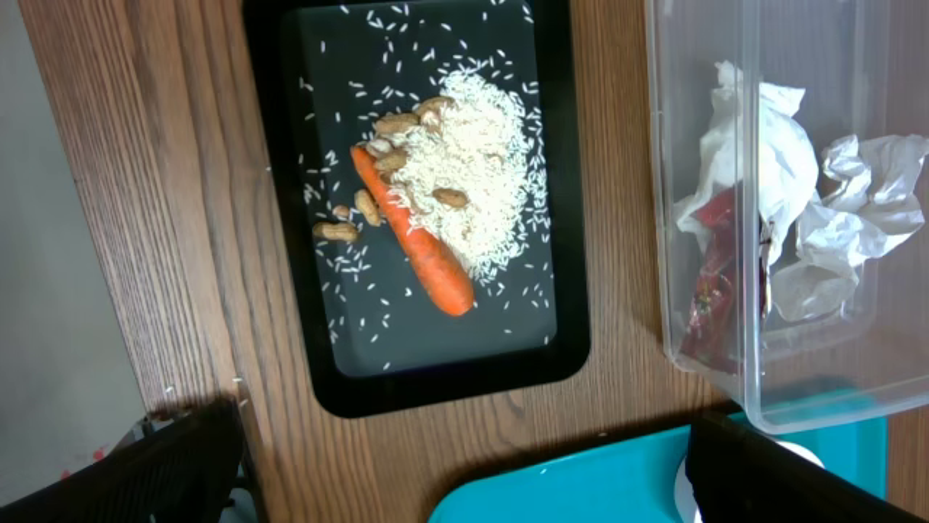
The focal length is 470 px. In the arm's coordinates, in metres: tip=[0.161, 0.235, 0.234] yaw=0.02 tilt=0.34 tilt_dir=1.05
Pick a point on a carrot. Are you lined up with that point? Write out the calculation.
Carrot: at (443, 278)
Spot straight below the gripper: (402, 255)
Gap right in the image ≈ 0.026 m
Gap up in the image ≈ -0.012 m
Image right, in the arm's axes = (cos(yaw), sin(yaw)) = (cos(0.02), sin(0.02)) = (1.000, 0.020)
Image up, in the arm's axes = (-sin(yaw), cos(yaw)) = (-0.020, 1.000)
Move = gap right × image right + gap up × image up = 0.026 × (1.000, 0.020) + (-0.012) × (-0.020, 1.000) = (0.026, -0.011) m
Target = tip + move = (0.161, 0.235) + (0.026, -0.011) = (0.187, 0.224) m
Distance to move = √(0.026² + (-0.011)²) = 0.028 m
Lined up (within 0.02 m)? 0.028 ≥ 0.02, so no
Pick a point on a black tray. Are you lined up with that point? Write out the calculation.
Black tray: at (437, 358)
Spot straight below the gripper: (402, 255)
Gap right in the image ≈ 0.024 m
Gap up in the image ≈ -0.077 m
Image right, in the arm's axes = (cos(yaw), sin(yaw)) = (cos(0.02), sin(0.02)) = (1.000, 0.020)
Image up, in the arm's axes = (-sin(yaw), cos(yaw)) = (-0.020, 1.000)
Move = gap right × image right + gap up × image up = 0.024 × (1.000, 0.020) + (-0.077) × (-0.020, 1.000) = (0.026, -0.077) m
Target = tip + move = (0.161, 0.235) + (0.026, -0.077) = (0.187, 0.158) m
Distance to move = √(0.026² + (-0.077)²) = 0.081 m
Lined up (within 0.02 m)? 0.081 ≥ 0.02, so no
